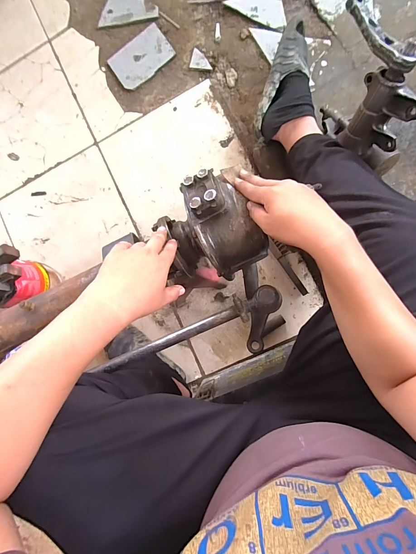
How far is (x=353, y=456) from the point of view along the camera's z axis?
326 mm

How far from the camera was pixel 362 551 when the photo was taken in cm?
21.2

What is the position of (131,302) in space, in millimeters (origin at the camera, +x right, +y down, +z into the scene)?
(-93, 31, 342)

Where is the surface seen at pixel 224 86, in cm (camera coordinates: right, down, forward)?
(4.7, -55.5, 82.2)

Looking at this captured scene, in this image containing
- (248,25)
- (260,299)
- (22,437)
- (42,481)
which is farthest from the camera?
(248,25)

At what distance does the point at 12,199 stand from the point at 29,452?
86.9 cm

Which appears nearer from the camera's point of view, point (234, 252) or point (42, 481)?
point (42, 481)

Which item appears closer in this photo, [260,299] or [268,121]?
[260,299]

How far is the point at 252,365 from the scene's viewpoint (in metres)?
0.719

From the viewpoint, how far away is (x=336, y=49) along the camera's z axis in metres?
0.757

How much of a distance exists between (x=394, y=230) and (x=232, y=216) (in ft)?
0.933

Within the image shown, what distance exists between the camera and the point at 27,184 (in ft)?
2.938

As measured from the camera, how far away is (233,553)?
23.9 centimetres

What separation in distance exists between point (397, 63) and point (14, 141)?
102.2 cm

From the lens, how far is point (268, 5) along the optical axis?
30.56 inches

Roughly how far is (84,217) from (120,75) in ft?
1.423

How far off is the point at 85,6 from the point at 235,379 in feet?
3.775

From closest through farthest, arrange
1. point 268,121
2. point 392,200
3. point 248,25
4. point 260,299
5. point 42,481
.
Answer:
point 42,481
point 260,299
point 392,200
point 268,121
point 248,25

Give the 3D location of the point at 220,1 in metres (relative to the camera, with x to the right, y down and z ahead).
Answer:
(0.036, -0.788, 0.806)

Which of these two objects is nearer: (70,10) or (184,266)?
(184,266)

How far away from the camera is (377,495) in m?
0.246

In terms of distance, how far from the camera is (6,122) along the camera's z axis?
2.913 ft

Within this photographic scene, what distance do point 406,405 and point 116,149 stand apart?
0.918 meters
